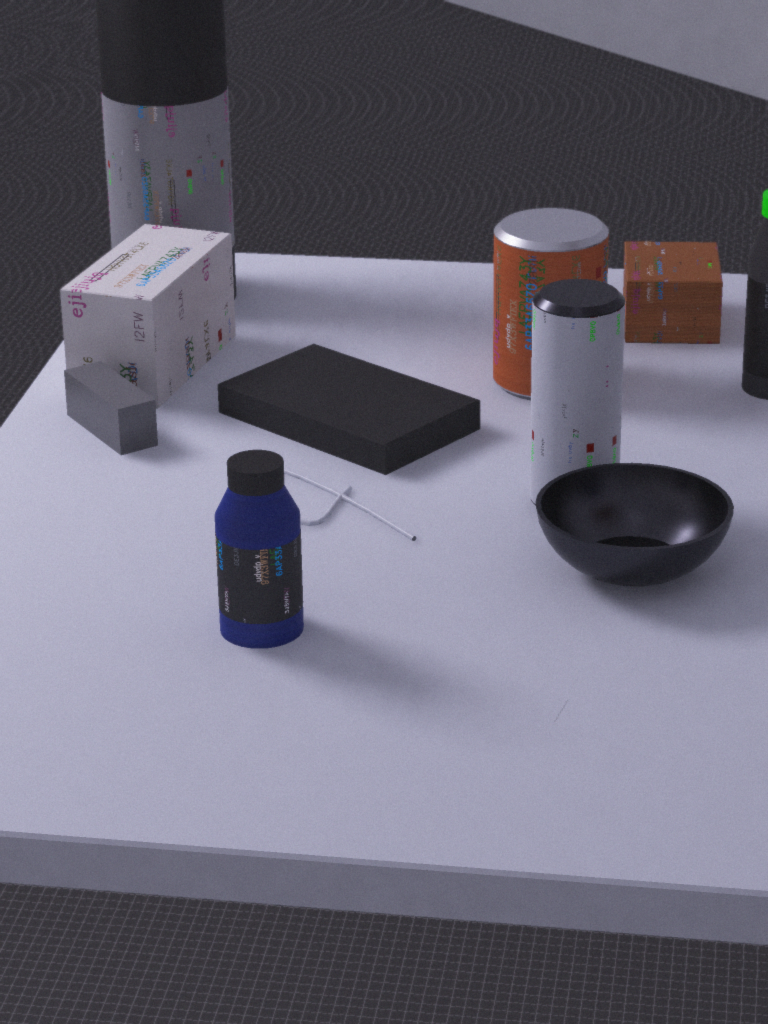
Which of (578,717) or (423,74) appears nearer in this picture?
(578,717)

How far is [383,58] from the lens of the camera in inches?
217.77

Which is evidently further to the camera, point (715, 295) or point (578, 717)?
point (715, 295)

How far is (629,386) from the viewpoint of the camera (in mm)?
1620

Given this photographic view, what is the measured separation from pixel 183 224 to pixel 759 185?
123.78 inches

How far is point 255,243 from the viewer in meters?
4.452

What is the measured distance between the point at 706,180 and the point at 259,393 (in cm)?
329.7

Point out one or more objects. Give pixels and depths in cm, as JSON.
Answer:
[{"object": "bowl", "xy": [634, 521], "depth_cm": 141.9}, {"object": "box", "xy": [672, 292], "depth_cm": 166.8}]

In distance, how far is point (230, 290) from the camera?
1687 millimetres

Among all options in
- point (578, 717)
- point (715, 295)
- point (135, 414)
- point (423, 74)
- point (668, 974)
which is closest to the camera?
point (578, 717)

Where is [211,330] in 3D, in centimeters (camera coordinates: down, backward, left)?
(-12.3, -166.4, 11.7)

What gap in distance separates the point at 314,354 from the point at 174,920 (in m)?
1.119

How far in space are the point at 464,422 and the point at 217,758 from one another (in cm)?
40.1

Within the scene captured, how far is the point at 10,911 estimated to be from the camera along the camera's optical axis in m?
2.607

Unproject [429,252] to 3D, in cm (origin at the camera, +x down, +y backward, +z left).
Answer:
(-46.6, -439.8, -8.2)

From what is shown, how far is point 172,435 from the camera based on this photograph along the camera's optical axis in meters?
1.560

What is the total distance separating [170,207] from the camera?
1704mm

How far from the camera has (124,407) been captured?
1522mm
